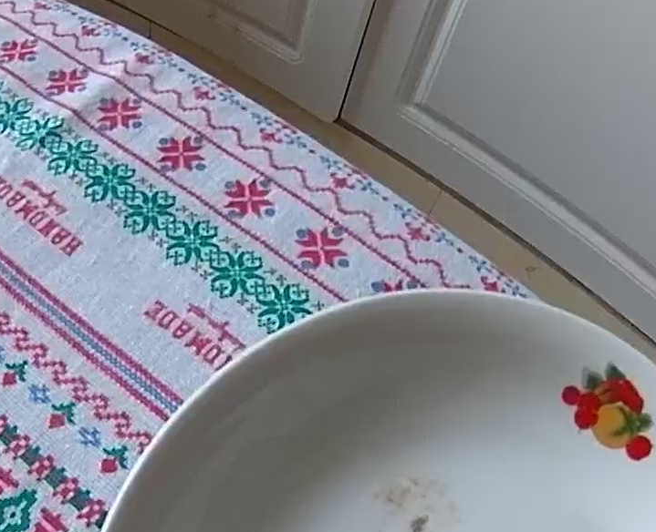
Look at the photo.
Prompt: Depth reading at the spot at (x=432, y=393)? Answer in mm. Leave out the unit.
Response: 162

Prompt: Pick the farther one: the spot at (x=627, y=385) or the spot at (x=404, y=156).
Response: spot at (x=404, y=156)

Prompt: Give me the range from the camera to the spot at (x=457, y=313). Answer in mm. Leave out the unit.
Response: 159

